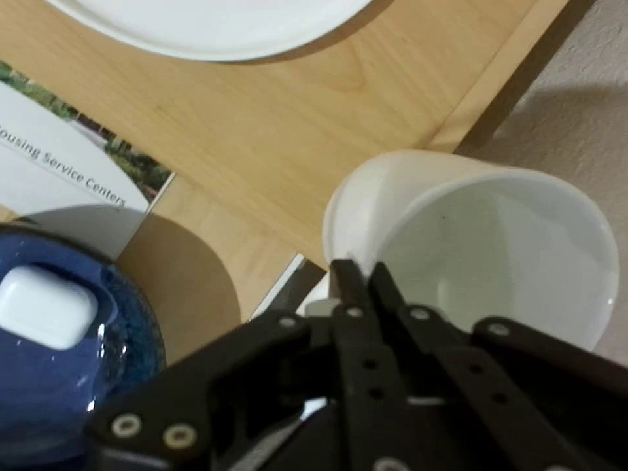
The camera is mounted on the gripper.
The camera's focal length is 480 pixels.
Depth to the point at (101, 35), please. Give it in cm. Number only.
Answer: 25.2
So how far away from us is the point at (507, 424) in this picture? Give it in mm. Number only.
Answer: 82
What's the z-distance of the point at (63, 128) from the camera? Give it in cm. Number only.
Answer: 28.9
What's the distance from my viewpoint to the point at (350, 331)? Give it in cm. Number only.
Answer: 11.9
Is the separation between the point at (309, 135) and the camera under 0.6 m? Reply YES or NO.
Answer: YES.
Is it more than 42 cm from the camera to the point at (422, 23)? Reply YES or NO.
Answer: NO.
